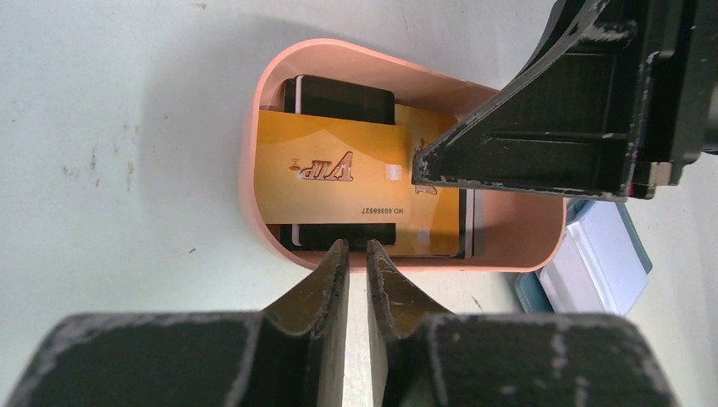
To drop the pink tray @ (524, 218) out of the shot soonest, which way should the camera pan, right or left?
A. right
B. left
=> B
After turning this image 90 degrees to the right, is the pink tray @ (524, 218) in the bottom or top half?
A. bottom
B. top
=> A
